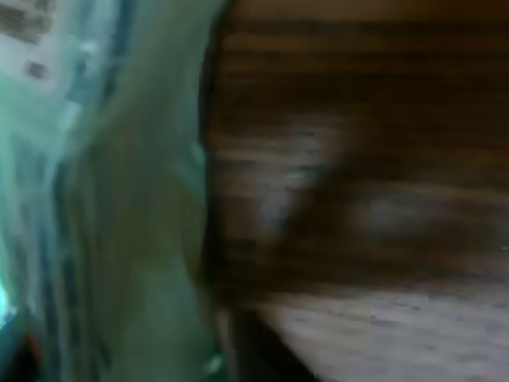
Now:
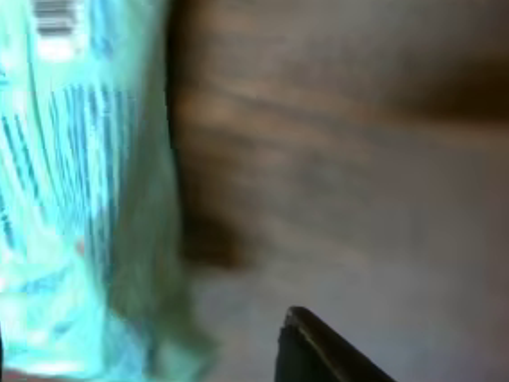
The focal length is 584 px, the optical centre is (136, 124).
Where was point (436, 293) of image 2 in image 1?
out of view
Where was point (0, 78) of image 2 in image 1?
moved
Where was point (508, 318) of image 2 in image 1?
out of view
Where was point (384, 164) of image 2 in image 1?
out of view
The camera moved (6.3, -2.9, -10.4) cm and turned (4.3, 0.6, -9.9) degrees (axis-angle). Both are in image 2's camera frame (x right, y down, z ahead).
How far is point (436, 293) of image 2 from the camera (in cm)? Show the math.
In image 1: out of view, so can't triangulate
Depth ≈ 12.7 cm
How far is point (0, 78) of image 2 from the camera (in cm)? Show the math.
In image 1: it moved, so can't triangulate
Depth ≈ 12.3 cm
